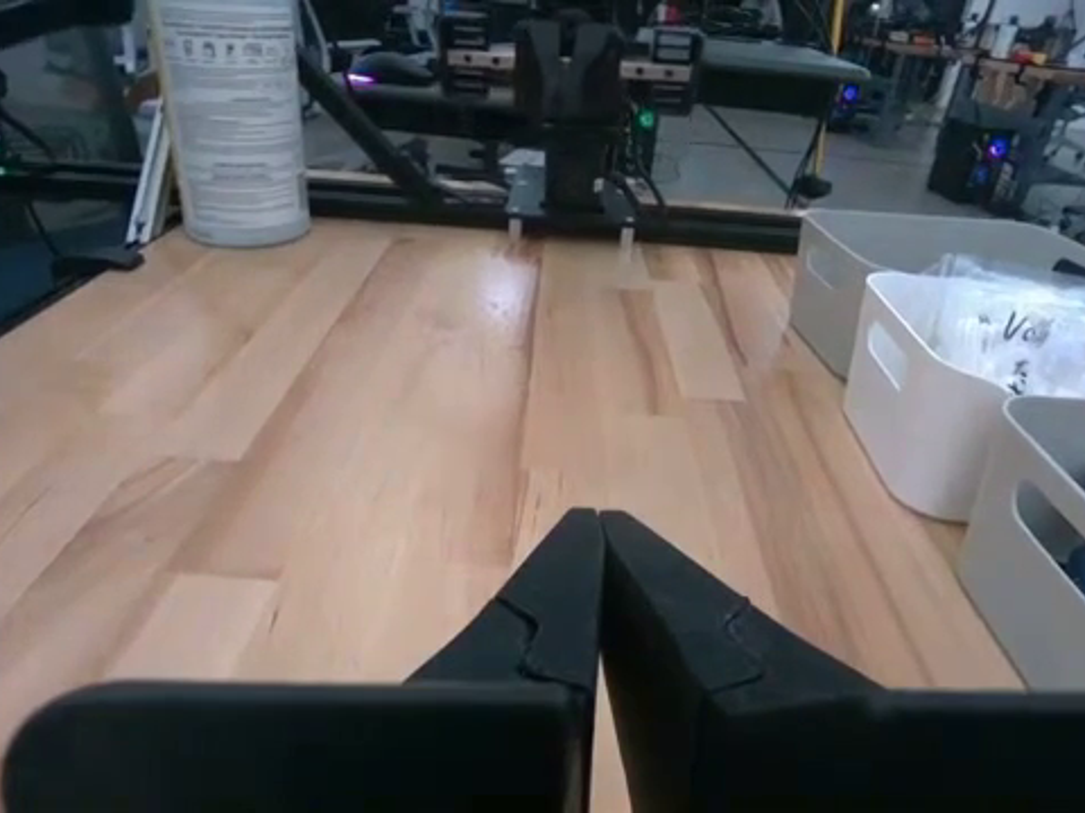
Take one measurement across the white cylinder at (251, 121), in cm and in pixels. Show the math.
Physical span ≈ 9.9 cm
Edges: (170, 126), (299, 119)
Span in the image = √((299 - 170)² + (126 - 119)²) = 129 px
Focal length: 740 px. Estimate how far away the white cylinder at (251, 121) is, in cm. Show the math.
Depth = focal length × physical span / span in the image = 740 × 9.9 / 129 = 56.8 cm
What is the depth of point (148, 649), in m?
0.260
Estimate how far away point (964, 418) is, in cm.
32.7
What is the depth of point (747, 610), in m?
0.073
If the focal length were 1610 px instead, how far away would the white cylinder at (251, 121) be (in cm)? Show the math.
Depth = focal length × physical span / span in the image = 1610 × 9.9 / 129 = 123.6 cm
